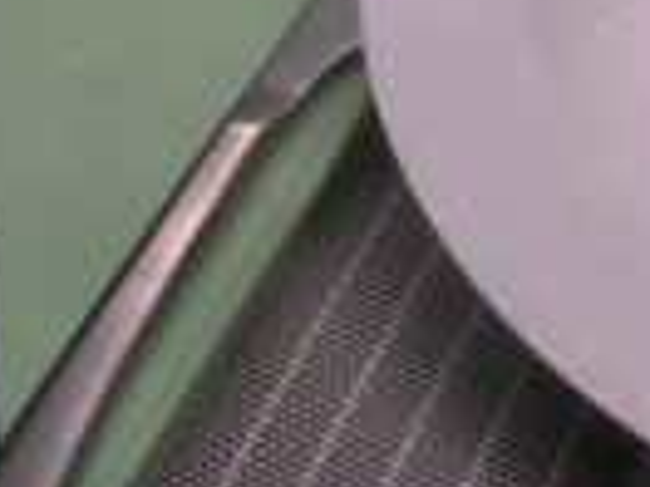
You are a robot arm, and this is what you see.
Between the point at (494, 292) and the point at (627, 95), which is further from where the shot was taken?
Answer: point at (627, 95)
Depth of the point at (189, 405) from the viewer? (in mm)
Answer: 194
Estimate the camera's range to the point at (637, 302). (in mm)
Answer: 164
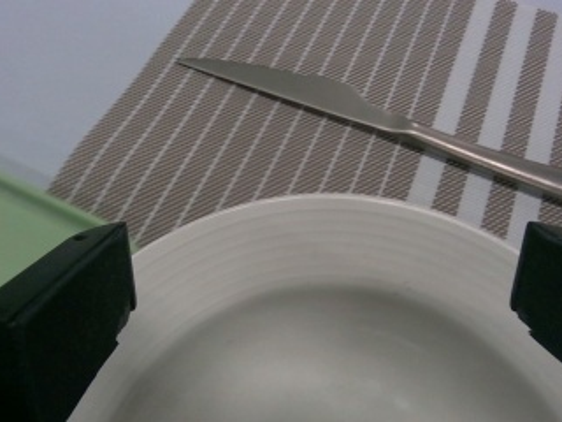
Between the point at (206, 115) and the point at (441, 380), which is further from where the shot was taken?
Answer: point at (206, 115)
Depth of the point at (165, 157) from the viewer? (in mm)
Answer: 183
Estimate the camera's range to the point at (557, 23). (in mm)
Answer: 213
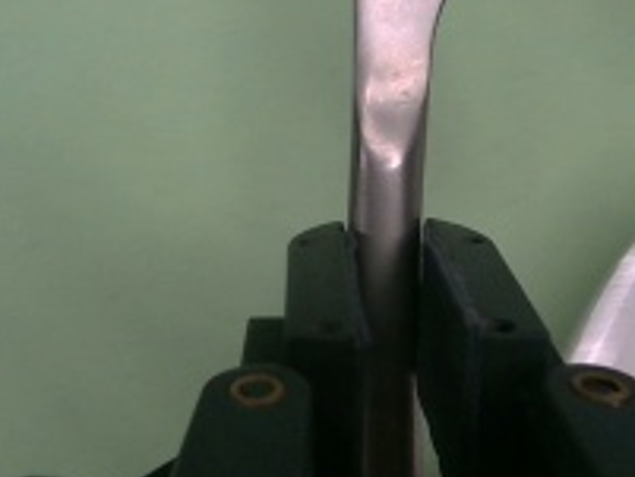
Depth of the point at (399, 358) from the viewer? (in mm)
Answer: 93
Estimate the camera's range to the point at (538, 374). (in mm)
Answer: 73
